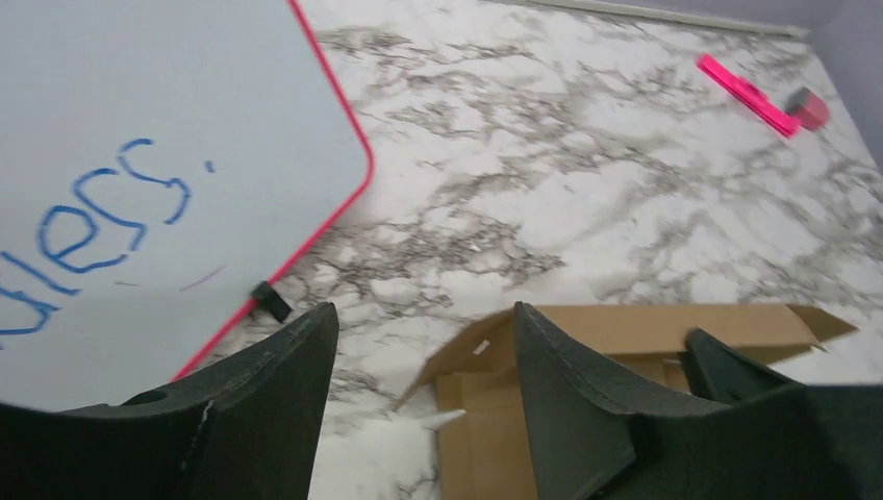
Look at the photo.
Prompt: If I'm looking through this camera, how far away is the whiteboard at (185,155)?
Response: About 25.1 centimetres

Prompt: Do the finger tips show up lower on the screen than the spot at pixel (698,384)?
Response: No

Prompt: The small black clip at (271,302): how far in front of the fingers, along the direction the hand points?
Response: About 9.2 centimetres

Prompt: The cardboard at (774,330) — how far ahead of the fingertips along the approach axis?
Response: About 6.3 centimetres

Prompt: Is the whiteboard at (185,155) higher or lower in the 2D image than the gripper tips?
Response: Higher

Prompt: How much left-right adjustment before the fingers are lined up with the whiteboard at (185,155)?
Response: Left 13.8 centimetres

